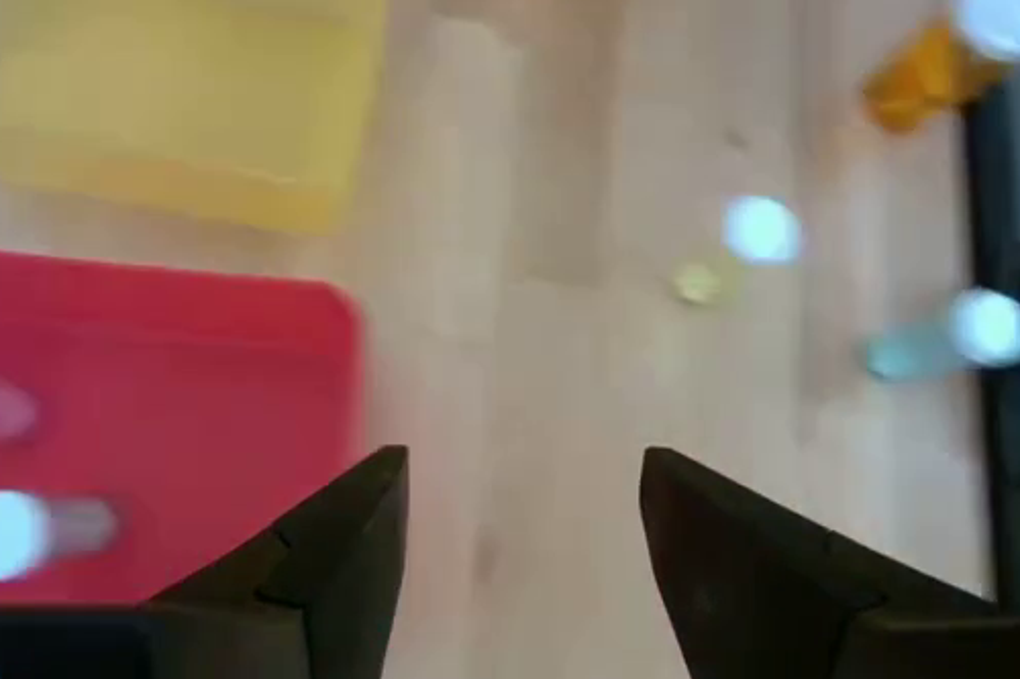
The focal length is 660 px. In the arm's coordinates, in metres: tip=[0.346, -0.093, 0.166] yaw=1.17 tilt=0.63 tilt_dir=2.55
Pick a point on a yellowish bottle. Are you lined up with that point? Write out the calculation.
Yellowish bottle: at (996, 33)
Where the gripper would land, going straight down: (435, 525)
Error right in the image ≈ 0.232 m
Error up in the image ≈ 0.201 m
Image right, in the arm's axes = (cos(yaw), sin(yaw)) = (cos(1.17), sin(1.17)) = (0.390, 0.921)
Image up, in the arm's axes = (-sin(yaw), cos(yaw)) = (-0.921, 0.390)
Move = error right × image right + error up × image up = 0.232 × (0.390, 0.921) + 0.201 × (-0.921, 0.390) = (-0.095, 0.292) m
Target = tip + move = (0.346, -0.093) + (-0.095, 0.292) = (0.251, 0.199) m
Length of the move = √((-0.095)² + 0.292²) = 0.307 m
Lined up (within 0.02 m)? 0.307 ≥ 0.02, so no
